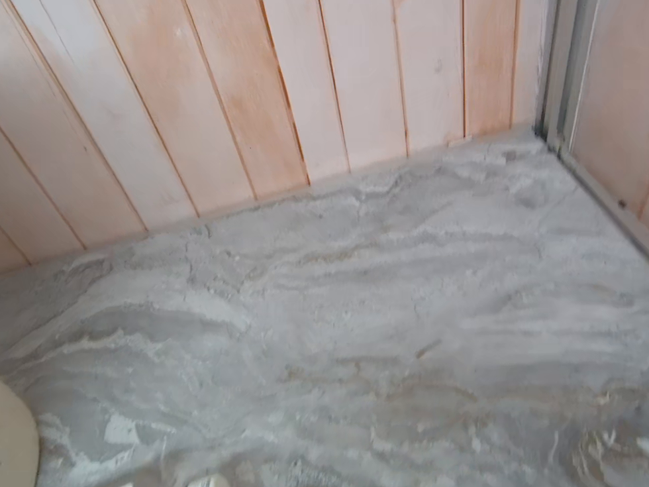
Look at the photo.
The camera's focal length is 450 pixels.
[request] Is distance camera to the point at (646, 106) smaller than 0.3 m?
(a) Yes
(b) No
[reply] b
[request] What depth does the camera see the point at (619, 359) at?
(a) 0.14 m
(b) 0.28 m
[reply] b
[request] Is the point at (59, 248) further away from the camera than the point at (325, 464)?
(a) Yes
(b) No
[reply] a
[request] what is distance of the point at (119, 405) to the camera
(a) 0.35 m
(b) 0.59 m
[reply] a
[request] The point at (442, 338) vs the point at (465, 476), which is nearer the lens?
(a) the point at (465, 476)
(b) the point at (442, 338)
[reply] a
